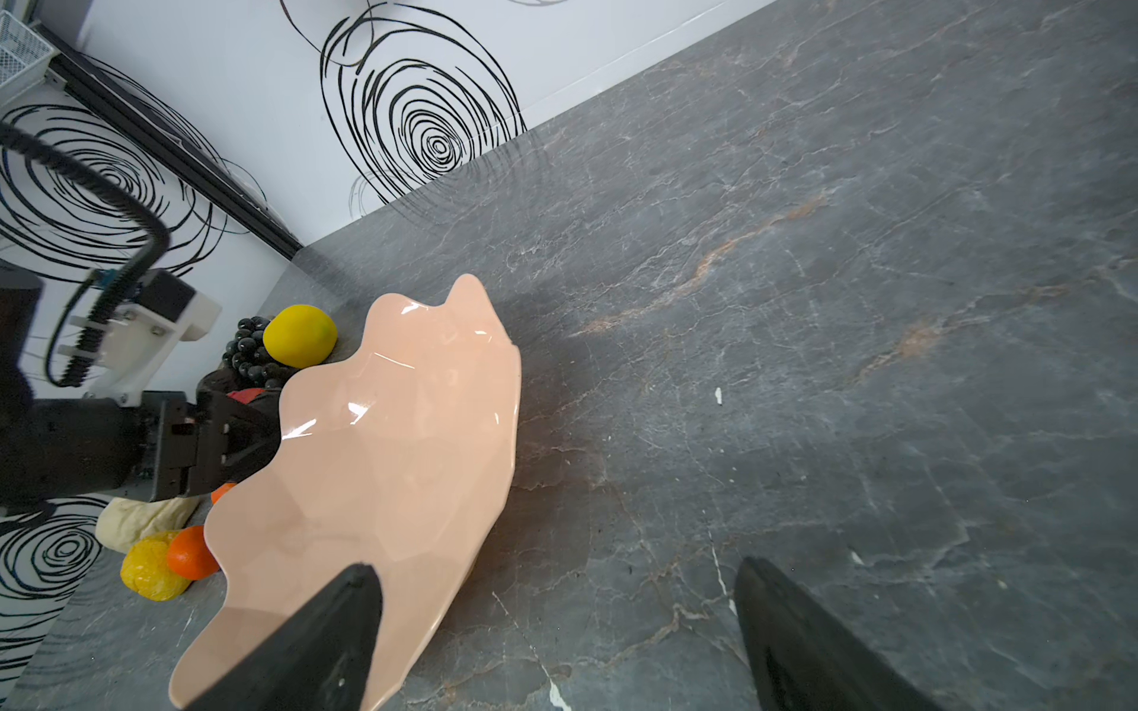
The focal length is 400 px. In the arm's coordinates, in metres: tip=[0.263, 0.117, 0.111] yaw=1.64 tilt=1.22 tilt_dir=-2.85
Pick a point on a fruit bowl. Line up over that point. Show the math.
Fruit bowl: at (381, 487)
Going straight down, the gripper lands at: (677, 632)
Gap right in the image ≈ -0.193 m
Gap up in the image ≈ 0.092 m
Image right, in the arm's axes = (cos(yaw), sin(yaw)) = (cos(1.64), sin(1.64)) = (-0.069, 0.998)
Image up, in the arm's axes = (-sin(yaw), cos(yaw)) = (-0.998, -0.069)
Move = gap right × image right + gap up × image up = -0.193 × (-0.069, 0.998) + 0.092 × (-0.998, -0.069) = (-0.078, -0.199) m
Target = tip + move = (0.263, 0.117) + (-0.078, -0.199) = (0.185, -0.082) m
Distance to move = √((-0.078)² + (-0.199)²) = 0.214 m
Lined up to begin with (within 0.02 m)? 0.214 ≥ 0.02, so no
